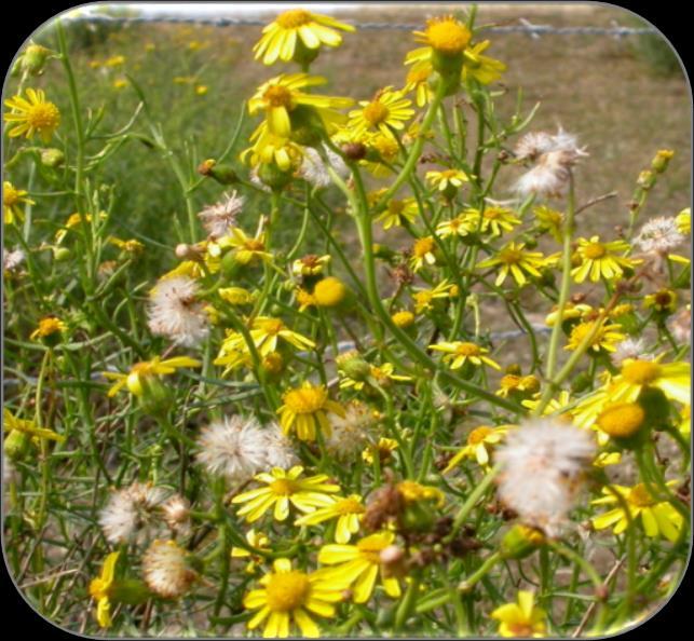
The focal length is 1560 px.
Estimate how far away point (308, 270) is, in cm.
38.2
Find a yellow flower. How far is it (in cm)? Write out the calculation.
Location: (285, 494)
Edge pixels: (233, 503), (338, 486)
Size in the image = √((338 - 233)² + (503 - 486)²) = 106 px
Real size ≈ 2.4 cm
Depth = focal length · real size / size in the image = 1560 · 2.4 / 106 = 35.3 cm
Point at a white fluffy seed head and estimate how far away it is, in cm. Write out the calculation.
Location: (543, 471)
Edge pixels: (530, 524), (556, 421)
Size in the image = √((556 - 530)² + (524 - 421)²) = 106 px
Real size ≈ 1.9 cm
Depth = focal length · real size / size in the image = 1560 · 1.9 / 106 = 28.0 cm
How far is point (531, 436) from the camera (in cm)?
28.2
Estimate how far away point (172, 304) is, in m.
0.350
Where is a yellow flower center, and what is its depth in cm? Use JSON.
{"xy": [622, 419], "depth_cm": 30.8}
